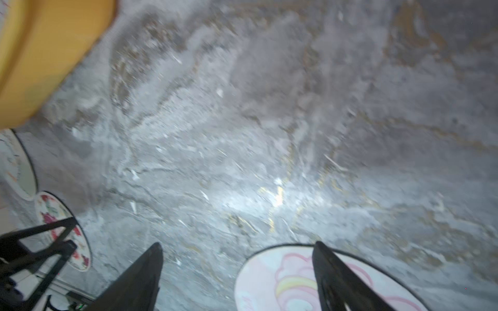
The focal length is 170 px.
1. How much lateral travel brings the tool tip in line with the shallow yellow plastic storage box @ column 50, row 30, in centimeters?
The side-to-side move that centers the gripper on the shallow yellow plastic storage box @ column 50, row 30 is 15.5 centimeters left.
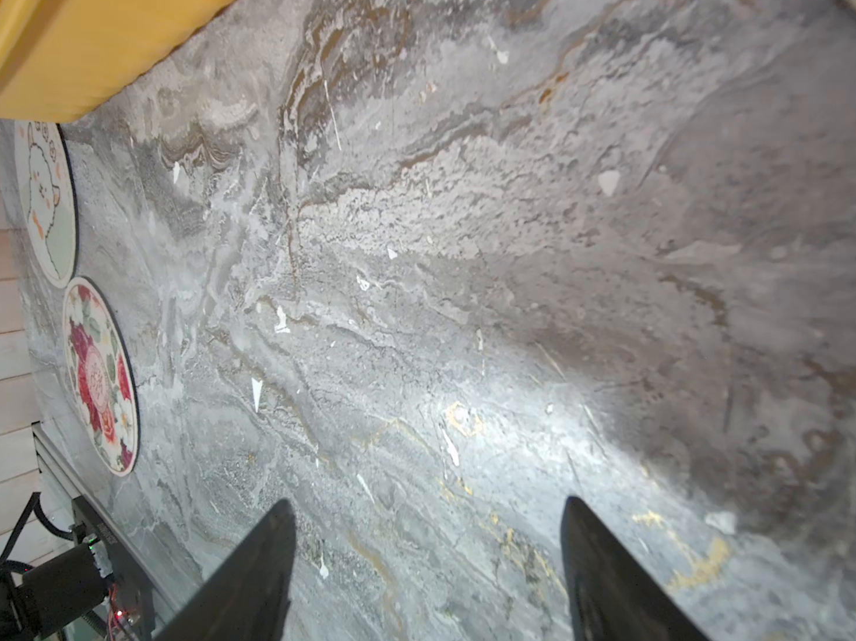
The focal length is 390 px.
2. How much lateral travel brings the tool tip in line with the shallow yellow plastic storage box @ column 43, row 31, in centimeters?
The side-to-side move that centers the gripper on the shallow yellow plastic storage box @ column 43, row 31 is 16.2 centimeters left.
